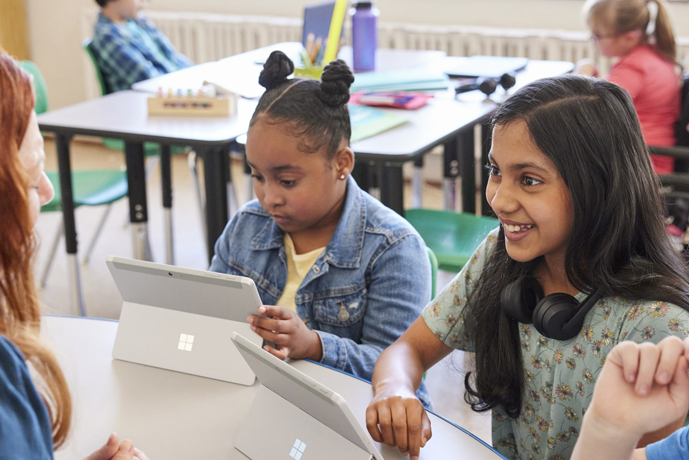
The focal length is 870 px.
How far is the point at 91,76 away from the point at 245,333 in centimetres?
427

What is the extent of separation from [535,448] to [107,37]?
2585 mm

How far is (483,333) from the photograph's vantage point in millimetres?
1230

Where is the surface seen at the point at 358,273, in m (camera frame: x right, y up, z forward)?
(0.02, -0.07, 1.48)

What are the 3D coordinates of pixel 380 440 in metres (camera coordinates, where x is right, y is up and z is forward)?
(0.04, -0.24, 1.00)

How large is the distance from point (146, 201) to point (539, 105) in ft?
5.86

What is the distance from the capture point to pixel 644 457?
3.03ft

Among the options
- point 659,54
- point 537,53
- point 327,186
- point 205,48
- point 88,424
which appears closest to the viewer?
point 88,424

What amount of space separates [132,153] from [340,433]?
6.07 ft

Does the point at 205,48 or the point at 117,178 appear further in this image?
the point at 205,48

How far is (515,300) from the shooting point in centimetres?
114

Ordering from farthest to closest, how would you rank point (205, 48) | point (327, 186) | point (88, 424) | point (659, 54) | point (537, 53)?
1. point (205, 48)
2. point (537, 53)
3. point (659, 54)
4. point (327, 186)
5. point (88, 424)

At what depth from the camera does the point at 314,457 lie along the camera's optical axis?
0.92 meters

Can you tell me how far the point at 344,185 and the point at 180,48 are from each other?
3.52 meters

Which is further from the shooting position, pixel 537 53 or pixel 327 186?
pixel 537 53

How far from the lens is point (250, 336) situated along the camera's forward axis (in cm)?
116

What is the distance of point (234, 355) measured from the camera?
1162 mm

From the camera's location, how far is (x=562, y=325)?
1.11m

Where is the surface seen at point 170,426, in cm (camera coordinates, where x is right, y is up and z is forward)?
(-21, -24, 106)

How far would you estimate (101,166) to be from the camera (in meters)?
4.83

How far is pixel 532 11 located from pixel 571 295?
3122mm

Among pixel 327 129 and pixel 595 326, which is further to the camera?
pixel 327 129

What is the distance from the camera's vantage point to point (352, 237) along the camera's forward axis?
1.49 m
